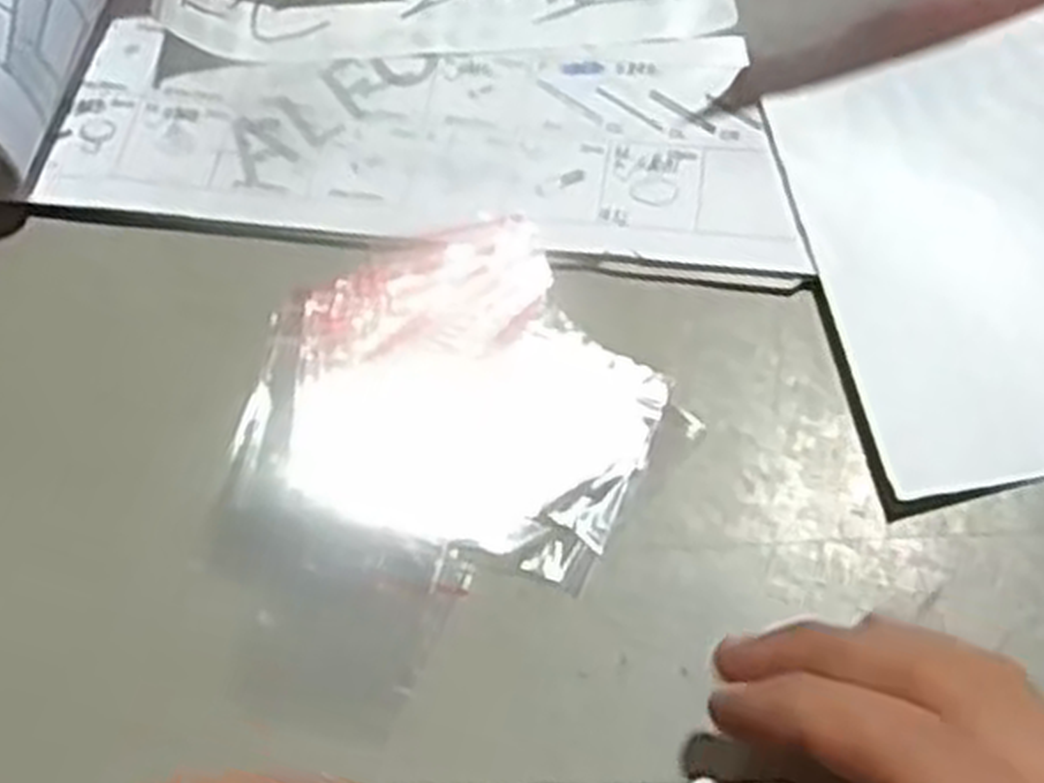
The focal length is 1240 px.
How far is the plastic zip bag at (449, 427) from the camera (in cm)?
36.9
